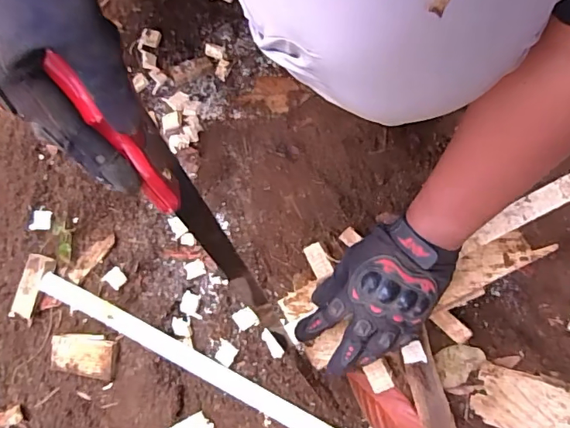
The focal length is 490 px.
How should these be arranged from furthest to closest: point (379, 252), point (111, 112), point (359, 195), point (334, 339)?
point (359, 195)
point (334, 339)
point (379, 252)
point (111, 112)

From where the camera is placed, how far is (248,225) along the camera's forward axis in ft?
2.165

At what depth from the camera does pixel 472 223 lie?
17.28 inches

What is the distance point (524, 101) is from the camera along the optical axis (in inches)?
13.13

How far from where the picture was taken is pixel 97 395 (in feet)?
2.182

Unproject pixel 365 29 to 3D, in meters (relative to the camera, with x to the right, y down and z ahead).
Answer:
(0.038, -0.086, 0.231)

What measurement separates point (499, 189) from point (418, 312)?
15.8cm

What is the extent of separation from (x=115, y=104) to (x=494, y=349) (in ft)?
1.685

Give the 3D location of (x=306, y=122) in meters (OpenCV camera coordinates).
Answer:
(0.029, -0.123, 0.667)

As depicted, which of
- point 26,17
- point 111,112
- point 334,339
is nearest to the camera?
point 26,17

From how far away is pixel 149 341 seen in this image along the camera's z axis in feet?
2.139

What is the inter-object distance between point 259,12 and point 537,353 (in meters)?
0.526

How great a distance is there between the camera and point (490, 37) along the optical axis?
0.807ft

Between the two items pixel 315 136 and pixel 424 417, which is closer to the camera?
pixel 424 417

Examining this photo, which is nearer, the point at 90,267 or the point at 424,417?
the point at 424,417

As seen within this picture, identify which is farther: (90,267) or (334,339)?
(90,267)

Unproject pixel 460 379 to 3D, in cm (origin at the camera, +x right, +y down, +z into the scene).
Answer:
(21.4, 20.2, 60.2)

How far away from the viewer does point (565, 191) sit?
1.663 feet

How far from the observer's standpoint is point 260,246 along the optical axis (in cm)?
65.4

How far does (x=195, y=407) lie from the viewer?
2.107 feet

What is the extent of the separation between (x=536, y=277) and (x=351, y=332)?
0.260 m

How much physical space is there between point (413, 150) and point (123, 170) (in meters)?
0.411

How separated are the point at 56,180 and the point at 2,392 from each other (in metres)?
0.317
